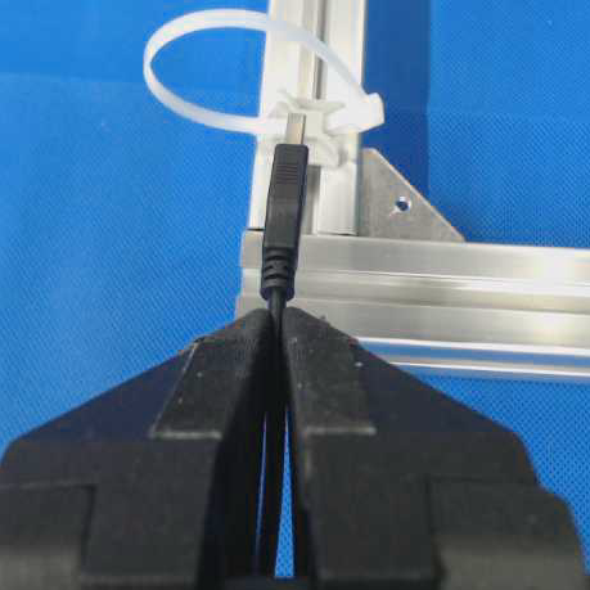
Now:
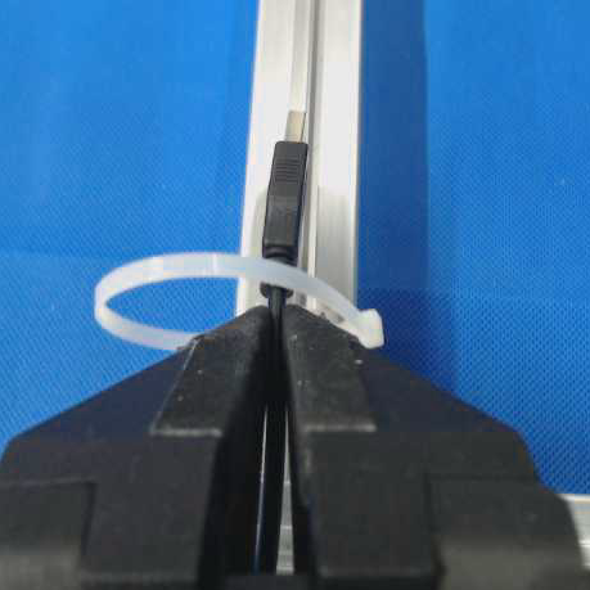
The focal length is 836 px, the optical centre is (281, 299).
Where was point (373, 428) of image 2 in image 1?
on the gripper
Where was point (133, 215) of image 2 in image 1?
[172, 49]
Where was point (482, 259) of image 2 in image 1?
[477, 84]
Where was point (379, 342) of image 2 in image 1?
[382, 120]
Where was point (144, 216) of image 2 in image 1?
[182, 50]
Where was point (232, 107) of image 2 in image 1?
out of view
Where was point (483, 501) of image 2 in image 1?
on the gripper
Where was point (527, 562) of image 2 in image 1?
on the gripper
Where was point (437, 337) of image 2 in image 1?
[436, 148]
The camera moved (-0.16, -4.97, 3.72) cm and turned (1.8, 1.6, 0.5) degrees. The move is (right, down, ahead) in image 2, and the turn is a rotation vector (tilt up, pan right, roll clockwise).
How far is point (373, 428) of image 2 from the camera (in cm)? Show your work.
Same point in image 1: it moves with the camera, so can't triangulate
Depth by eye ~ 8.4 cm
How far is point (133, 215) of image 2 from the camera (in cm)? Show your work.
Same point in image 1: (172, 49)
Lens distortion: small
Corrected for the turn = (172, 49) rotated by (-1.8, -1.6, -0.5) degrees = (147, 77)
Disparity in y = 77 - 215 = -138 px
Pixels from centre = 77 - 299 = -222 px
Depth = (focal length * move down - pixels from centre * move ahead) / disparity = (836 * (-4.97) - (-222) * 3.72) / (-138) = (-4154.92 - (-825.84)) / (-138) = -3329.08 / (-138) = 24.1 cm
